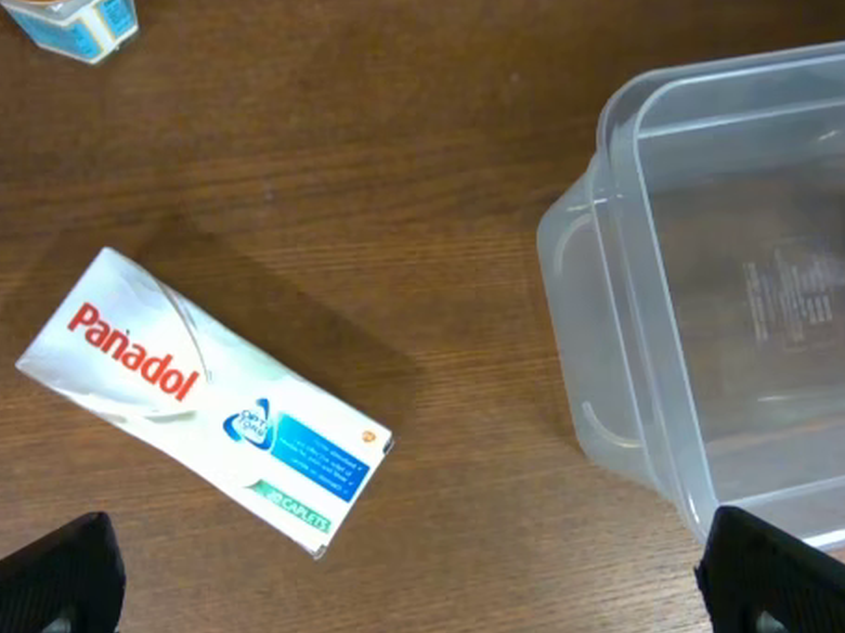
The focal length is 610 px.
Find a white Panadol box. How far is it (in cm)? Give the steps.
Pixel: (129, 353)
Endpoints: (62, 307), (355, 496)
Span in pixels = √((355 − 62)² + (496 − 307)²) = 349 px
Actual span ≈ 11.8 cm
Distance from the camera = focal length × actual span ÷ span in pixels = 610 × 11.8 ÷ 349 = 20.6 cm
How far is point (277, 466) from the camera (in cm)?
20.2
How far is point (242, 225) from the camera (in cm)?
24.0
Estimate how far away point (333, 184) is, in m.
0.25
